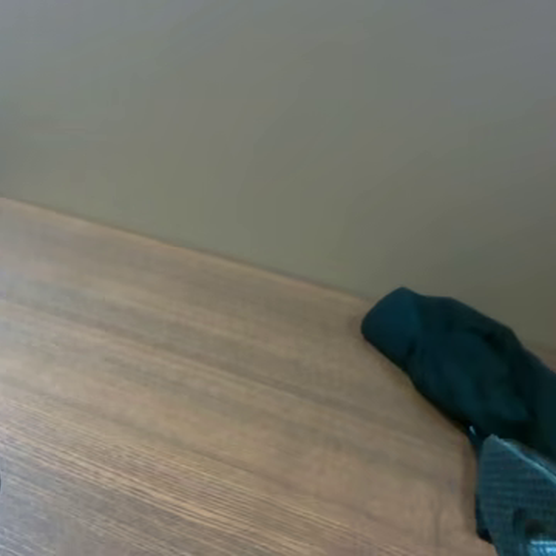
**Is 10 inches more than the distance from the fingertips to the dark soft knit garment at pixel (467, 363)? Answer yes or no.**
No

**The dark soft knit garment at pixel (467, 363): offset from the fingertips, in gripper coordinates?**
7.6 inches to the right, 7.3 inches down and 11.9 inches forward

